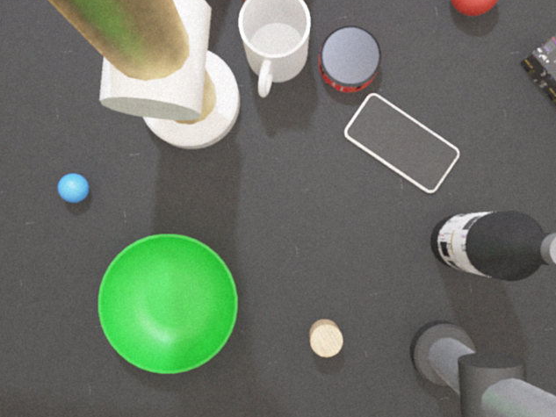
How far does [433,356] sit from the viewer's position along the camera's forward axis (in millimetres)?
682

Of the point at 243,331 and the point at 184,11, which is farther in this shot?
the point at 243,331

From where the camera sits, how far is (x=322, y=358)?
74.3 centimetres

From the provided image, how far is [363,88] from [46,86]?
0.454m

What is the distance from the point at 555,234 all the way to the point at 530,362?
1.198 ft

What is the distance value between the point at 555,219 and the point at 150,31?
24.17 inches

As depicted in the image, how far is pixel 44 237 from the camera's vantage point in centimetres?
76.0

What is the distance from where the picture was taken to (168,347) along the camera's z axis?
734 mm

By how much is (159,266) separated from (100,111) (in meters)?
0.240

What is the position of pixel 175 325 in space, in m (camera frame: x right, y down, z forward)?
(-0.146, 0.167, 0.746)

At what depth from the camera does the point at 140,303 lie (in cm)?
74.8

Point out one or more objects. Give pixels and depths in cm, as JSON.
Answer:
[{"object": "bowl", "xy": [168, 303], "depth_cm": 74.8}, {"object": "phone", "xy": [401, 143], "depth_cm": 74.3}, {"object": "can", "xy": [350, 59], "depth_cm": 72.3}]

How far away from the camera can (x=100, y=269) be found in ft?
2.481

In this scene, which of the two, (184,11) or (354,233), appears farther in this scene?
(354,233)

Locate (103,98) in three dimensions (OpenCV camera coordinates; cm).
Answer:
(-17.4, -10.9, 53.1)

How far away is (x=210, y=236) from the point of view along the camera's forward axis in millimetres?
754

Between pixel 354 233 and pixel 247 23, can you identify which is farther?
pixel 354 233

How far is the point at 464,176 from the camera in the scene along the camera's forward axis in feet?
2.452
